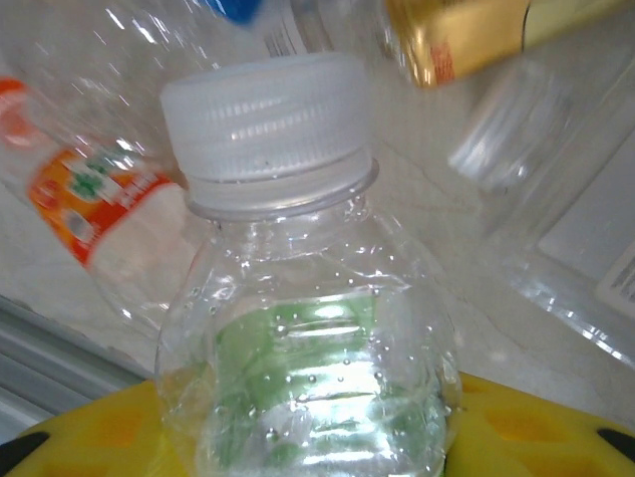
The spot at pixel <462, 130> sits 16.5 cm from the camera.
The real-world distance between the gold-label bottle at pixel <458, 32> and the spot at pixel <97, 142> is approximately 15.1 cm.
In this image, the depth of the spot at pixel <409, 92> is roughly 16.7 cm.
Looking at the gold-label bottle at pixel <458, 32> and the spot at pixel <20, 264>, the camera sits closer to the gold-label bottle at pixel <458, 32>.
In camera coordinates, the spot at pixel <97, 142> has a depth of 17.2 cm.
